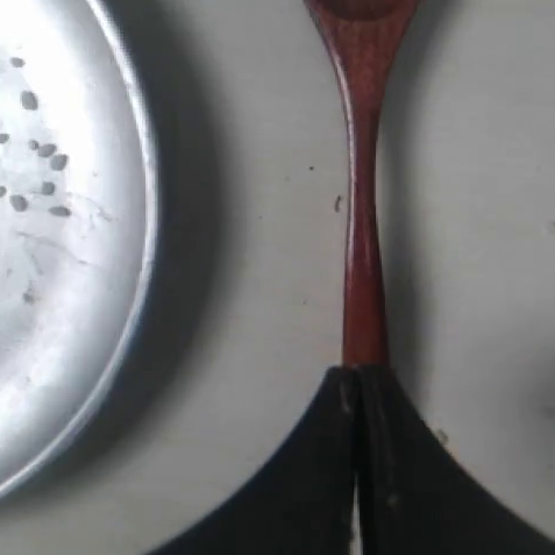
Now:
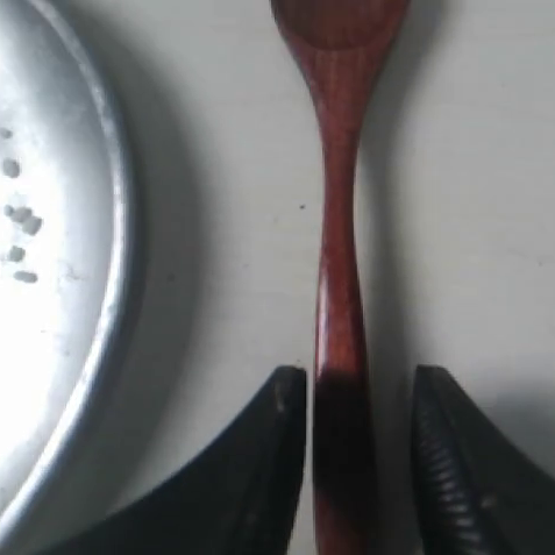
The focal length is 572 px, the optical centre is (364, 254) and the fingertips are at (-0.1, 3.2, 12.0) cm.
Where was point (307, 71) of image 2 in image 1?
[332, 45]
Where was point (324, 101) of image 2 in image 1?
[347, 79]
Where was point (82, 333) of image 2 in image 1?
[120, 270]
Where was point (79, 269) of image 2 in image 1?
[110, 211]
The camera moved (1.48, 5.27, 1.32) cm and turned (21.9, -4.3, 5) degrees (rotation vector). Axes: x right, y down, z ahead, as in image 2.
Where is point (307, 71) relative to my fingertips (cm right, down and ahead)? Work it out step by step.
In image 1: (332, 45)
Lens distortion: small
Without the rotation = (332, 45) rotated by (-21.9, 4.3, -5) degrees = (368, 274)
Parallax in y = 274 - 71 = 203 px
Pixels from centre = 274 - 254 = 20 px
Depth = (focal length × move down - pixels from centre × move ahead) / parallax = (572 × 5.27 - 20 × 1.32) / 203 = (3014.44 - 26.4) / 203 = 2988.04 / 203 = 14.7 cm
Right of the camera = (x - centre x) × depth / focal length = (307 - 364) × 14.7 / 572 = -1.5 cm
Down from the camera = (y - centre y) × depth / focal length = (71 - 254) × 14.7 / 572 = -4.7 cm
Offset = (right, down, depth) - fingertips = (-1.5, -4.7, 14.7) - (-0.1, 3.2, 12.0) = (-1.4, -7.9, 2.7) cm
Between the fingers? no
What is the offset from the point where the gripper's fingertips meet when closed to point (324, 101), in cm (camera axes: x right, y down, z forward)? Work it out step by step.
In image 1: (347, 79)
Lens distortion: small
Without the rotation = (347, 79) rotated by (-21.9, 4.3, -5) degrees = (385, 303)
Parallax in y = 303 - 101 = 202 px
Pixels from centre = 303 - 254 = 49 px
Depth = (focal length × move down - pixels from centre × move ahead) / parallax = (572 × 5.27 - 49 × 1.32) / 202 = (3014.44 - 64.68) / 202 = 2949.76 / 202 = 14.6 cm
Right of the camera = (x - centre x) × depth / focal length = (324 - 364) × 14.6 / 572 = -1.0 cm
Down from the camera = (y - centre y) × depth / focal length = (101 - 254) × 14.6 / 572 = -3.9 cm
Offset = (right, down, depth) - fingertips = (-1.0, -3.9, 14.6) - (-0.1, 3.2, 12.0) = (-0.9, -7.1, 2.6) cm
Between the fingers? no
